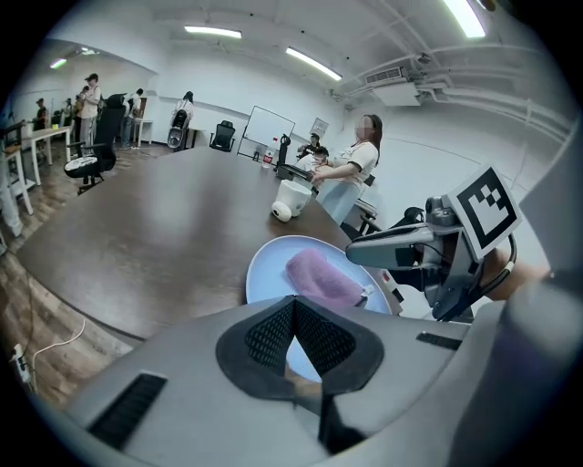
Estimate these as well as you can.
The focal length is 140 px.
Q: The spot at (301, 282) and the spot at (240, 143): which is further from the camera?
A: the spot at (240, 143)
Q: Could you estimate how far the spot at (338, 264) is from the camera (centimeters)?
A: 28.6 centimetres
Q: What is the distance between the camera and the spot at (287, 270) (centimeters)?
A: 21.6 centimetres
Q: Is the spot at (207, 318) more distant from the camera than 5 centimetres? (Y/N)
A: Y
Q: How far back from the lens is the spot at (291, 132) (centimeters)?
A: 370.6 centimetres
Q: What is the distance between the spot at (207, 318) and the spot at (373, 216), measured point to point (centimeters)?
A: 186.5 centimetres
